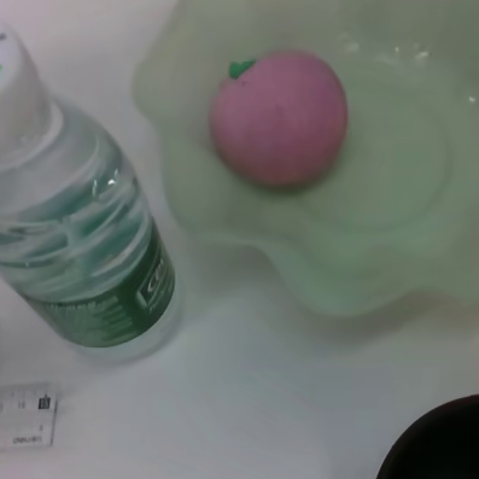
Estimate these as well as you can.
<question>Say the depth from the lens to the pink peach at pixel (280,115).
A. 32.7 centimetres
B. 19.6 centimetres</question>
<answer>A</answer>
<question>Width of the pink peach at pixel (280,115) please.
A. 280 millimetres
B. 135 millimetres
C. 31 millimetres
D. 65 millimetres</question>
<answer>D</answer>
